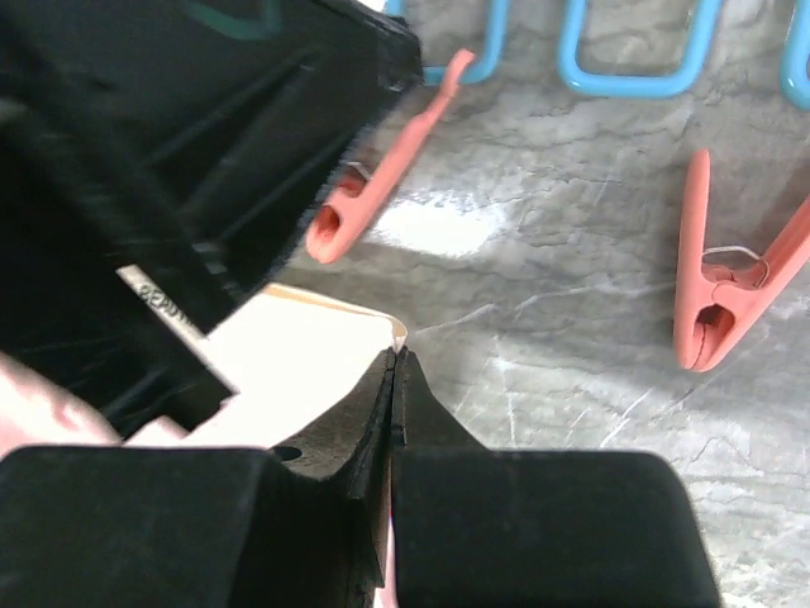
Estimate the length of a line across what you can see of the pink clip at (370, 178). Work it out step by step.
Physical span ≈ 7.5 cm
Endpoints: (313, 258), (465, 50)
Span in pixels = sqrt((465 - 313)^2 + (258 - 50)^2) = 258 px
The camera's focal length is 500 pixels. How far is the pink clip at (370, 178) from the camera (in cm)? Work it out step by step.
Distance from the camera = focal length * physical span / span in pixels = 500 * 7.5 / 258 = 14.5 cm
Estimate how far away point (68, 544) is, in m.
0.030
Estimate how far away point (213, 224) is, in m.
0.085
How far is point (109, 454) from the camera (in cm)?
3.4
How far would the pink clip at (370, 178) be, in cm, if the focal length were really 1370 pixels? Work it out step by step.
Distance from the camera = focal length * physical span / span in pixels = 1370 * 7.5 / 258 = 39.8 cm
